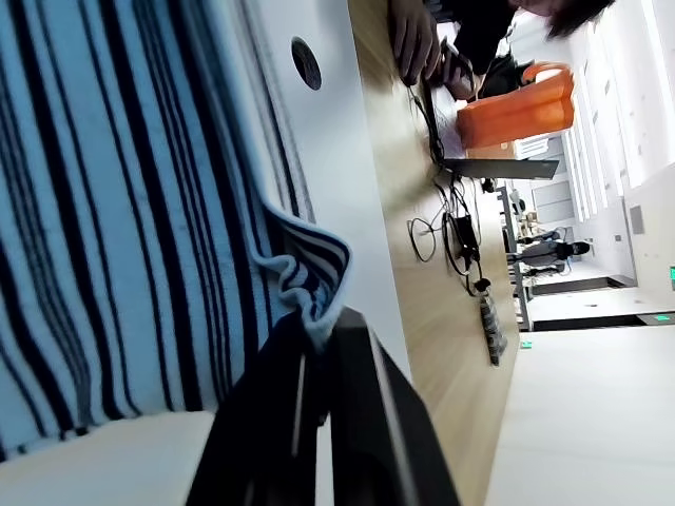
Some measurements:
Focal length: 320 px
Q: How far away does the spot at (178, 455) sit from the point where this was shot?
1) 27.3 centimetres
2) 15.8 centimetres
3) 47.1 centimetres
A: 2)
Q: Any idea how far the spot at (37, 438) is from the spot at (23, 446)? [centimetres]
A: 0.5 centimetres
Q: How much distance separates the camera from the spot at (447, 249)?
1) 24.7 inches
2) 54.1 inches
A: 1)
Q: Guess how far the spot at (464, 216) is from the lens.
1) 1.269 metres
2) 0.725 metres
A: 2)
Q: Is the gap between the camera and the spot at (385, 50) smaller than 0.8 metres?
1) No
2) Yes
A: 2)
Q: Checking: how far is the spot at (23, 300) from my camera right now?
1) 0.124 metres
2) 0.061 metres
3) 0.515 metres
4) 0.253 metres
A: 1)
